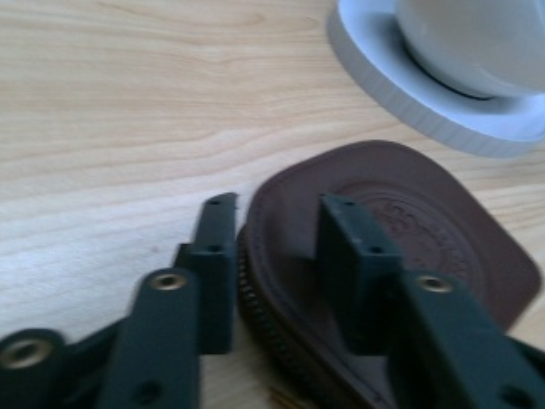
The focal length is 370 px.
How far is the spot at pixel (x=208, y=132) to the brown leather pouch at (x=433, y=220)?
About 9.8 cm.

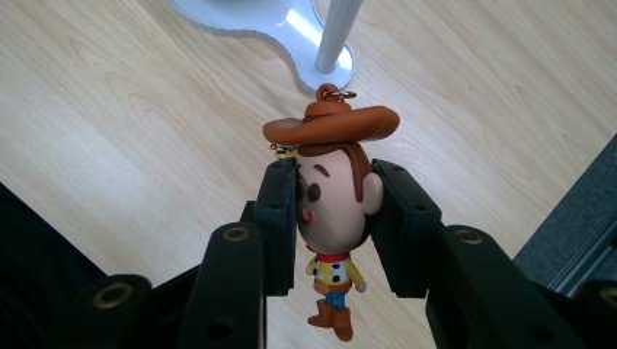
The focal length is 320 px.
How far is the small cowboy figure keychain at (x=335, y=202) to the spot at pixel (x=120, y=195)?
About 27.9 cm.

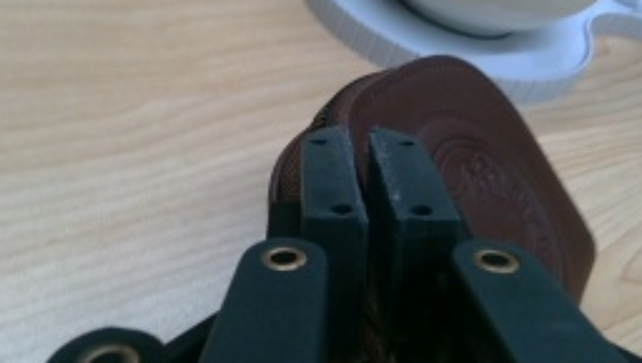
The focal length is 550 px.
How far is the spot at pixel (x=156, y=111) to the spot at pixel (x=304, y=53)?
About 8.0 cm.

